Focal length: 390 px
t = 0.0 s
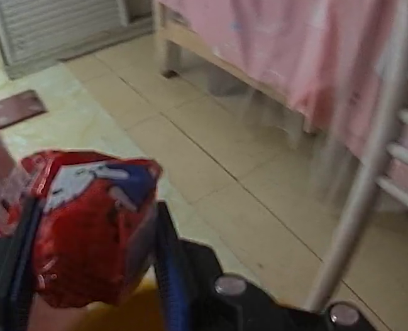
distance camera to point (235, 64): 136.8 centimeters.
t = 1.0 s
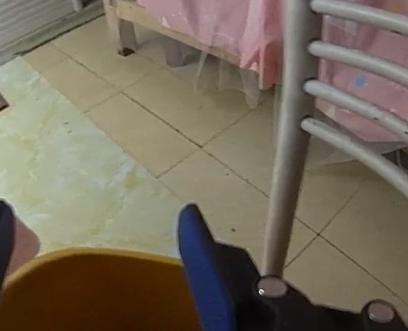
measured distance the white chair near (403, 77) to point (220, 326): 22.5 centimeters.
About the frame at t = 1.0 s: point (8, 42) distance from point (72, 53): 40.4 centimeters.
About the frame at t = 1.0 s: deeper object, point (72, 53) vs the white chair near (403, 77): Point (72, 53).
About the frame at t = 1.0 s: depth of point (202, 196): 116.0 centimeters.
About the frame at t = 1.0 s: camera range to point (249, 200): 113.5 centimeters.
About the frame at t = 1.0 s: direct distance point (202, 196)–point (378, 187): 55.3 centimeters.
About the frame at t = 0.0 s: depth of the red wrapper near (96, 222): 9.7 centimeters.
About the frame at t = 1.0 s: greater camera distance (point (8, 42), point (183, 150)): Point (8, 42).
